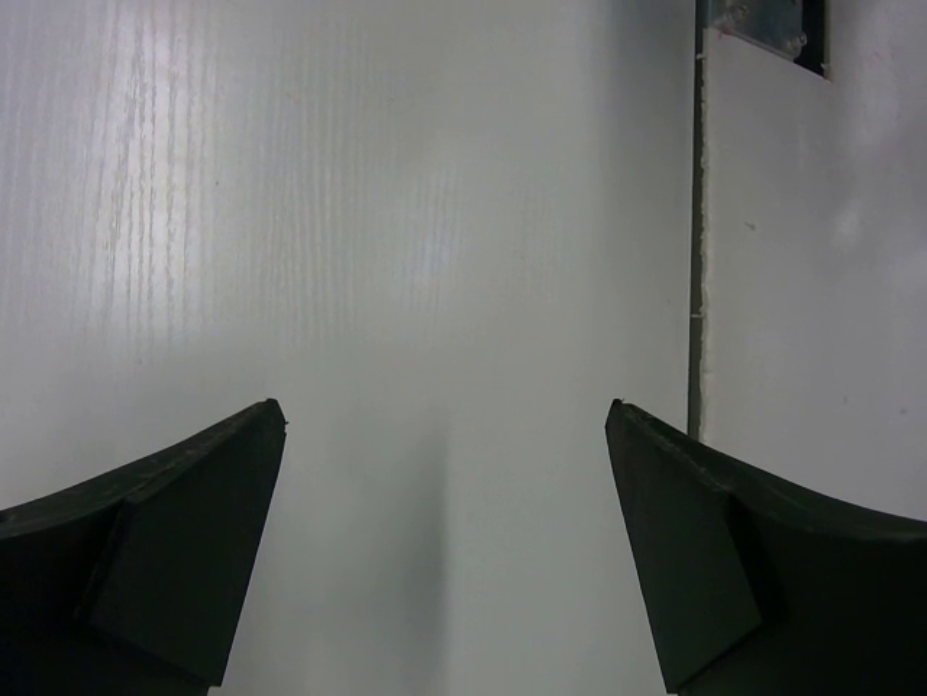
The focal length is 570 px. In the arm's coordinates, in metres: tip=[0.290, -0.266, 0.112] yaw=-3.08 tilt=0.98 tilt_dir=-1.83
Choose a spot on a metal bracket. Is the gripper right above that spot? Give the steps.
Metal bracket: at (764, 22)
Spot straight below the gripper: (347, 401)
Gap right in the picture ≈ 0.277 m
Gap up in the picture ≈ 0.242 m
Picture right, in the arm's axes = (cos(yaw), sin(yaw)) = (cos(-3.08), sin(-3.08)) = (-0.998, -0.062)
Picture up, in the arm's axes = (-sin(yaw), cos(yaw)) = (0.062, -0.998)
Move = gap right × picture right + gap up × picture up = 0.277 × (-0.998, -0.062) + 0.242 × (0.062, -0.998) = (-0.261, -0.259) m
Target = tip + move = (0.290, -0.266) + (-0.261, -0.259) = (0.029, -0.525) m
Length of the move = √((-0.261)² + (-0.259)²) = 0.368 m
Lined up (within 0.02 m)? 0.368 ≥ 0.02, so no
